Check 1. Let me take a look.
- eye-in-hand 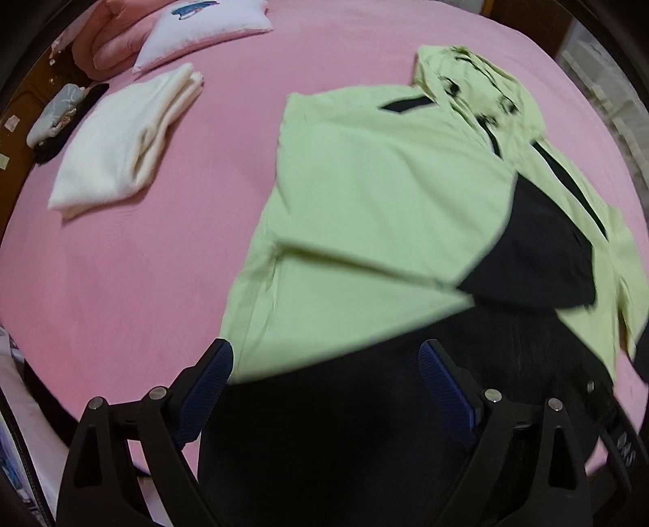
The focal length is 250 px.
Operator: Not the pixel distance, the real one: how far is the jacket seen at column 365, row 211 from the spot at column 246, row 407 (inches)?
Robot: 8.3 inches.
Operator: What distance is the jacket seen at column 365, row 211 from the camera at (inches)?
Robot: 9.0 inches.
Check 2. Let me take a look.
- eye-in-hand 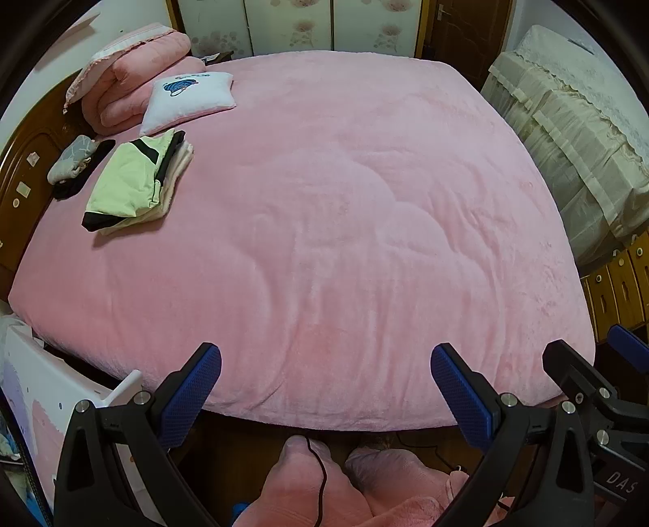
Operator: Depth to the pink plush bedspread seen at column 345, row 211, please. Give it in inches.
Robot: 18.7 inches.
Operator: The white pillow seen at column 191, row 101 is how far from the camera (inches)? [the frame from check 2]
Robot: 25.6 inches.
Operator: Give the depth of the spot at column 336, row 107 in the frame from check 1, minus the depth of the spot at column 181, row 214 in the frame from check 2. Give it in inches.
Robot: -8.7 inches.
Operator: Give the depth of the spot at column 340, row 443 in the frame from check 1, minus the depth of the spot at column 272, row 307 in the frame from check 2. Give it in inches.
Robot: -8.7 inches.
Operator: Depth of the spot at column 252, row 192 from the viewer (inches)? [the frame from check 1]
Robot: 10.3 inches.
